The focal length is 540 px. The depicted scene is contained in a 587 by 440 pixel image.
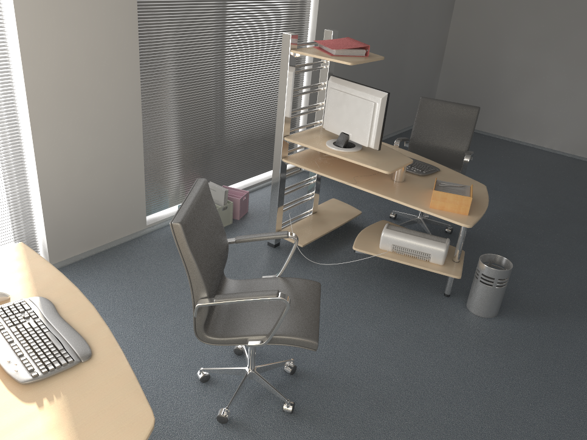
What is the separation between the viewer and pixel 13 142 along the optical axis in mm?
3202

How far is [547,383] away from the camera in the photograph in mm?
3029

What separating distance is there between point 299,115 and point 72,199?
5.44 ft

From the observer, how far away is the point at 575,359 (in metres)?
3.24

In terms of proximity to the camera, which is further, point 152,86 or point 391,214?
point 391,214

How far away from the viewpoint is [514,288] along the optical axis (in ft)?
12.8

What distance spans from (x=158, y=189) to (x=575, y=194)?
428 cm

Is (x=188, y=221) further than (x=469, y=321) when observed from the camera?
No

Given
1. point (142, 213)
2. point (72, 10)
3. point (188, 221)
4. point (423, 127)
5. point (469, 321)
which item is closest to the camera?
point (188, 221)

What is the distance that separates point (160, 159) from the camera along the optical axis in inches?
163

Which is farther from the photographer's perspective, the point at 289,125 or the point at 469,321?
the point at 289,125

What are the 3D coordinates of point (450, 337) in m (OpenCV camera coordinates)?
(0.97, 0.72, 3.33)

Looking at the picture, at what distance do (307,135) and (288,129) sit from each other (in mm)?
145

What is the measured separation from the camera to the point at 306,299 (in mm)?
2606

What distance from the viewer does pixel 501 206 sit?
5.24 meters

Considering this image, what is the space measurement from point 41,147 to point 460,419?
2.84 m

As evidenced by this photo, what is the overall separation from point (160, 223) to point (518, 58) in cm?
517

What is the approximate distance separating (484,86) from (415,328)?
4959 millimetres

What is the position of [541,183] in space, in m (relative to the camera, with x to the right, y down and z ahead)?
(2.70, -0.39, 5.90)

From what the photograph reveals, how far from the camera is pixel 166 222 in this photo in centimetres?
430

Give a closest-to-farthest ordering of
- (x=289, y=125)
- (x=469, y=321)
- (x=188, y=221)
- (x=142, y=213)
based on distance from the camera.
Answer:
(x=188, y=221), (x=469, y=321), (x=289, y=125), (x=142, y=213)

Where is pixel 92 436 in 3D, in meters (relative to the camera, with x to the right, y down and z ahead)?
(-0.59, 0.63, 1.57)

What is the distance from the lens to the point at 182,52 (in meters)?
3.97
